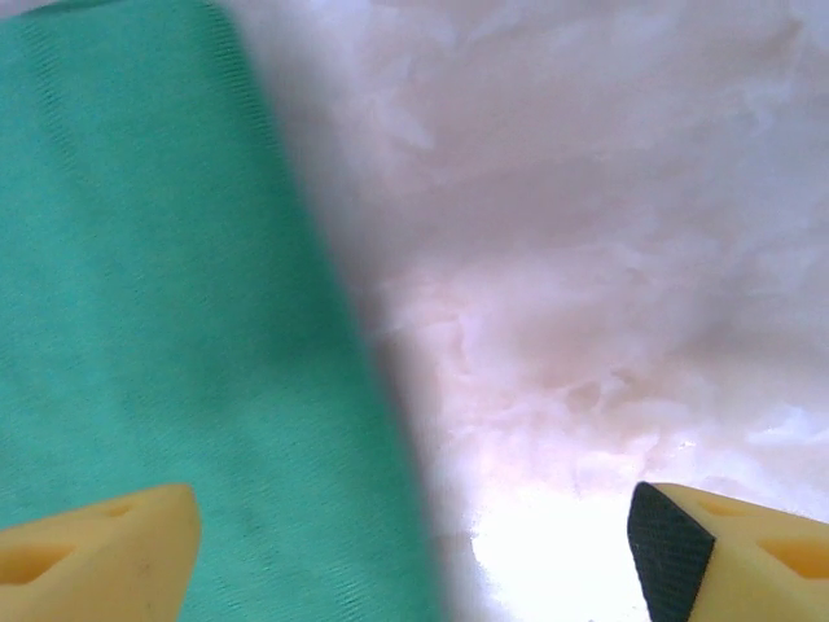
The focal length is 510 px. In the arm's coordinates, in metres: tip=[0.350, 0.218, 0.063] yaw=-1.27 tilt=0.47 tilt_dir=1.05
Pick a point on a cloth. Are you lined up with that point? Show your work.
Cloth: pixel (179, 340)
Where the gripper would land: (478, 420)
Offset right in the image: about -0.090 m
Offset up in the image: about 0.021 m
Image right, in the arm's axes = (cos(yaw), sin(yaw)) = (cos(-1.27), sin(-1.27)) = (0.296, -0.955)
Image up, in the arm's axes = (-sin(yaw), cos(yaw)) = (0.955, 0.296)
Move = offset right * image right + offset up * image up = -0.090 * (0.296, -0.955) + 0.021 * (0.955, 0.296) = (-0.007, 0.092) m
Target = tip + move = (0.350, 0.218) + (-0.007, 0.092) = (0.343, 0.310) m
Length of the move = sqrt((-0.007)^2 + 0.092^2) = 0.092 m
Lined up (within 0.02 m)? 0.092 >= 0.02, so no
